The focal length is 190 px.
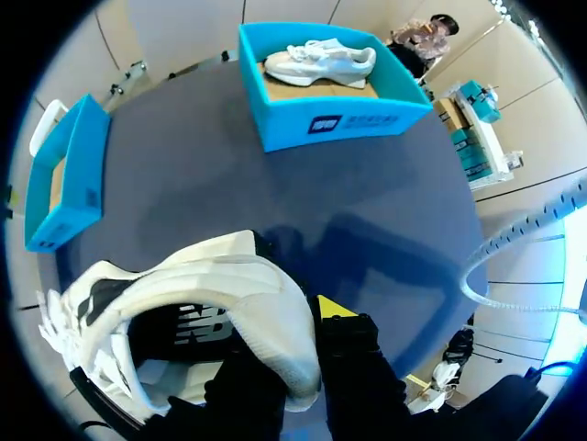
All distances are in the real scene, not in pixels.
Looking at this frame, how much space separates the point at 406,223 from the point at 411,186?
10.0 centimetres

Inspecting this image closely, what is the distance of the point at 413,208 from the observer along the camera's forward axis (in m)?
0.418

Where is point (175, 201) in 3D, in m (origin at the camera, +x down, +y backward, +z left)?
(-0.045, -0.297, 0.243)

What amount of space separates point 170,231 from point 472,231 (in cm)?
85.3

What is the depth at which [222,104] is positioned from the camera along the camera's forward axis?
13.32 inches

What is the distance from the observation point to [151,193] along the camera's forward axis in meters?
0.285

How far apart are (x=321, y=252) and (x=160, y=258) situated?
0.998 feet

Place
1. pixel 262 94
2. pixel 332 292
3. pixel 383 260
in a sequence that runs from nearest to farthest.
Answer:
1. pixel 262 94
2. pixel 332 292
3. pixel 383 260

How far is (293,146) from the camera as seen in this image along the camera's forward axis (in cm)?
35.9

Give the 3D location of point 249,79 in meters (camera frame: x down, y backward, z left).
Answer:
(-0.262, -0.262, 0.101)

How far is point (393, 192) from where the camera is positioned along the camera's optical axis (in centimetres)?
40.7

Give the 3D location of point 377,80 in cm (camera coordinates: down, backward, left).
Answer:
(-41.7, -41.0, -20.4)

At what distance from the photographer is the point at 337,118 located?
0.292m

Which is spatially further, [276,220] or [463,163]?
[463,163]

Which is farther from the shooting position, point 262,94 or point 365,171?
point 365,171

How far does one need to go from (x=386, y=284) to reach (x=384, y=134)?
35.6 centimetres

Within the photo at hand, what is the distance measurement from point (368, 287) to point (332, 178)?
0.754 feet

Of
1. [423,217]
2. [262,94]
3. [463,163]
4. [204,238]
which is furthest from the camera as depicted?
[463,163]

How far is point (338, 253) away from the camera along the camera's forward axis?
35.8 cm

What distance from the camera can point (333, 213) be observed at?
0.365m

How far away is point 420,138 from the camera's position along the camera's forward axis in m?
0.465

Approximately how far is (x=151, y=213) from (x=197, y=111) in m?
0.239

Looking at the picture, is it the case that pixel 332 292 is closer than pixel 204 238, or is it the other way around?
pixel 204 238
